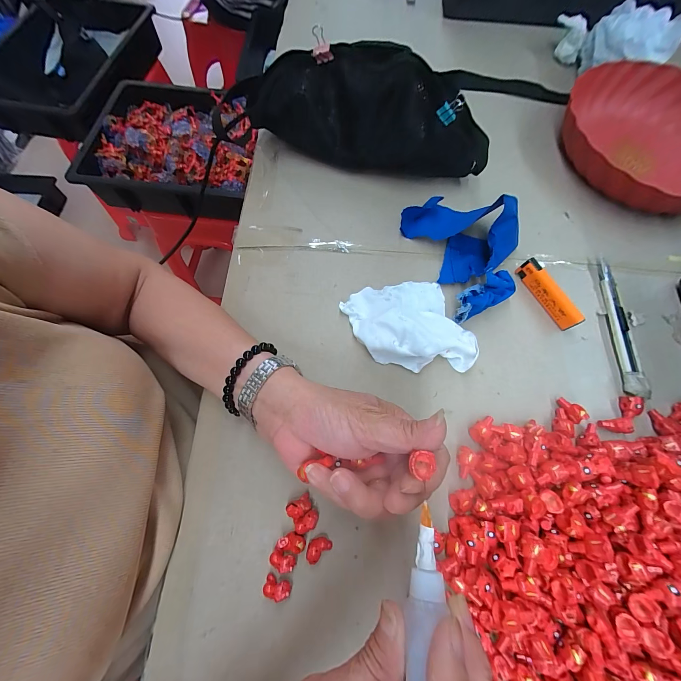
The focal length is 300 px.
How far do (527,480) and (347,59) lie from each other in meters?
0.442

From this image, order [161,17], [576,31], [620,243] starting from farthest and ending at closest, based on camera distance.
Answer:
[161,17] > [576,31] > [620,243]

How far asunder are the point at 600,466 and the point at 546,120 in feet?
1.517

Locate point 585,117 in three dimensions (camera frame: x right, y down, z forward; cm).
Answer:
(36.0, -32.8, 43.9)

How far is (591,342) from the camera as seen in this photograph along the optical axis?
12.30 inches

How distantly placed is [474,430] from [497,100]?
47.2cm

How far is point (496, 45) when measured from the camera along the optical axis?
49.7 cm

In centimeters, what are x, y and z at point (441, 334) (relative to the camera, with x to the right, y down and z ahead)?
(9.6, -0.6, 28.2)

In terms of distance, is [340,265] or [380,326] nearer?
[380,326]

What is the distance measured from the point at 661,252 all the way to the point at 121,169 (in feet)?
3.052

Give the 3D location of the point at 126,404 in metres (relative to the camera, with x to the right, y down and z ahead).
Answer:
(-0.157, 0.047, 0.219)

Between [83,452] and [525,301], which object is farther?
[525,301]

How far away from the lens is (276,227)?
35.3 centimetres

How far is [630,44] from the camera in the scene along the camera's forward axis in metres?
0.395

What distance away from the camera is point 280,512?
25.3cm

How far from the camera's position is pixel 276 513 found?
25.2 cm

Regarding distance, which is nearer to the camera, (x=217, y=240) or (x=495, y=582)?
(x=495, y=582)

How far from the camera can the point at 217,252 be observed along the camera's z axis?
46.60 inches

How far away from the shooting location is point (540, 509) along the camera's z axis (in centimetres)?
23.1

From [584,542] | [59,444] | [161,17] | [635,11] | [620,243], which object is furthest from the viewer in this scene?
[161,17]

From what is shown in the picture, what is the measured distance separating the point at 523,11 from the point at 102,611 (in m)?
1.021

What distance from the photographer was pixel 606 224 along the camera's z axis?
37.2 cm

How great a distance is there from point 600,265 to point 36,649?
0.548 metres
